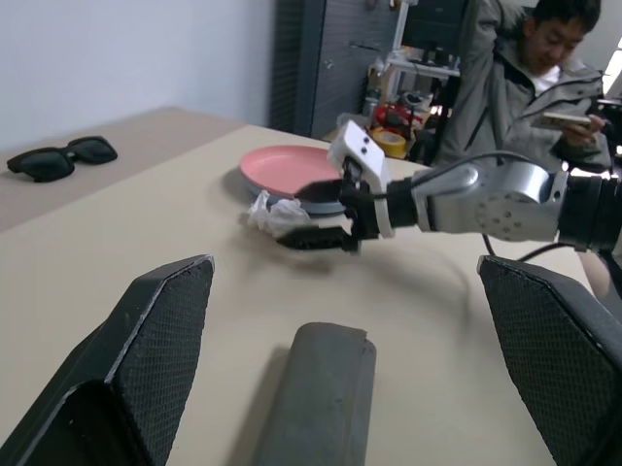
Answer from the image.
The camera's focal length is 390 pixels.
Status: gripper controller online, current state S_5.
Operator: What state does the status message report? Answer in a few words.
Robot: State S_5
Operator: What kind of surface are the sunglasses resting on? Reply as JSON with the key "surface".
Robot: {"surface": "table"}
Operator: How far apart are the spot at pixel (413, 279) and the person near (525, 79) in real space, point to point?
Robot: 1088 mm.
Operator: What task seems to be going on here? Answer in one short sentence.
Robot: A robot arm seems to be picking up or placing a crumpled white item on the table.
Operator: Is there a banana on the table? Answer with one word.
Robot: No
